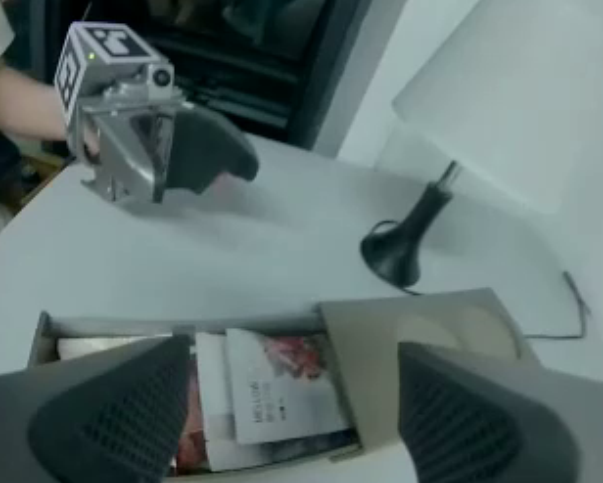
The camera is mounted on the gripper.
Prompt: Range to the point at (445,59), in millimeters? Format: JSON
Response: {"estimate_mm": 225}

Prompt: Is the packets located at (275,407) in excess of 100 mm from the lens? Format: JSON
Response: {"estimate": true}

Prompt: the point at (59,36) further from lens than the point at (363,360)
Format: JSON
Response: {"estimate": true}

